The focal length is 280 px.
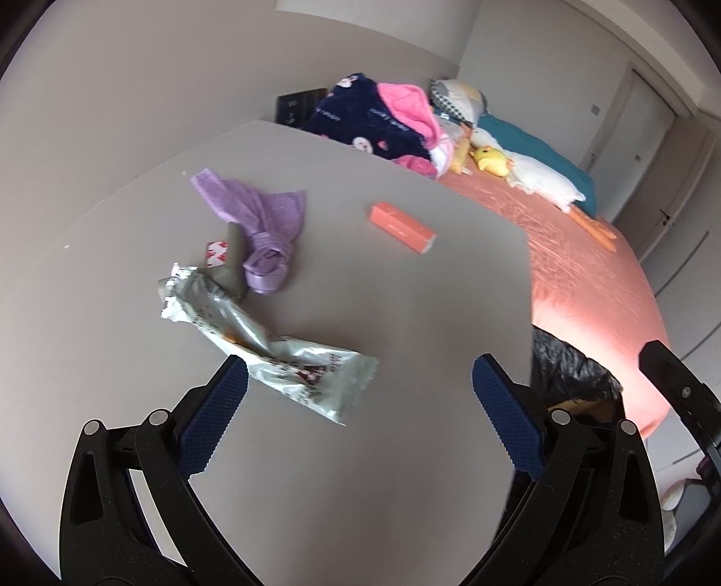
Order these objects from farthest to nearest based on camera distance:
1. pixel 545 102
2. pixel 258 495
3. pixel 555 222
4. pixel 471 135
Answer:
pixel 545 102
pixel 471 135
pixel 555 222
pixel 258 495

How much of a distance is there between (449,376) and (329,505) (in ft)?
0.394

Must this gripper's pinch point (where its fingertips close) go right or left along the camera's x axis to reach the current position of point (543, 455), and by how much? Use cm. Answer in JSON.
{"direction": "right", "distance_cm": 5.0}

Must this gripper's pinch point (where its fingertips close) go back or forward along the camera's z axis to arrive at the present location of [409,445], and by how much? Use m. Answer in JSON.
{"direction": "forward", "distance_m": 0.019}

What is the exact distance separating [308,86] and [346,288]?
1.670 ft

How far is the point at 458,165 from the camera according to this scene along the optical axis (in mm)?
1111

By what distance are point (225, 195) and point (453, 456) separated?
264 millimetres

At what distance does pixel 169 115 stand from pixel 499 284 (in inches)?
17.79

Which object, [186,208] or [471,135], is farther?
[471,135]

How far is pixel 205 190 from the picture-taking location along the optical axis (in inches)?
7.92

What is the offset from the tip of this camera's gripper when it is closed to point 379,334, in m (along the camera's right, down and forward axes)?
(0.012, -0.001, 0.065)

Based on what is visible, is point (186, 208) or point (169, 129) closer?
point (186, 208)

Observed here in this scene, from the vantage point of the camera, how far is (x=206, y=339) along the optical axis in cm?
16.2

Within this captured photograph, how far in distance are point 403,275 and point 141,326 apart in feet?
0.708

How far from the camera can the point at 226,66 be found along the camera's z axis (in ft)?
0.897

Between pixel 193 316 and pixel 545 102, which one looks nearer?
pixel 193 316

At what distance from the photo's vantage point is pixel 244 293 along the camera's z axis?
0.182 metres

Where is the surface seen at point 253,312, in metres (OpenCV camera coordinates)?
(-0.076, 0.018, 0.184)

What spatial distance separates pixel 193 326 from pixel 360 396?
12.2 cm

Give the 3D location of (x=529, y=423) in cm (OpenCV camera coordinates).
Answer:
(4.8, 3.9, 6.2)

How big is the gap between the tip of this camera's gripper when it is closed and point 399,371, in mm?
61

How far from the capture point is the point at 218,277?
159 mm

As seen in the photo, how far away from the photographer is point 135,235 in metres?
0.198

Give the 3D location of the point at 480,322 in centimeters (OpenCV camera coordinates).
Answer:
(10.2, 3.1, 22.4)

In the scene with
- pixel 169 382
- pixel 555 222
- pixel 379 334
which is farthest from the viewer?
pixel 555 222

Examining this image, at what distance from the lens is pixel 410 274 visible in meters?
0.240

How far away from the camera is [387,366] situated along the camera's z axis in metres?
0.181
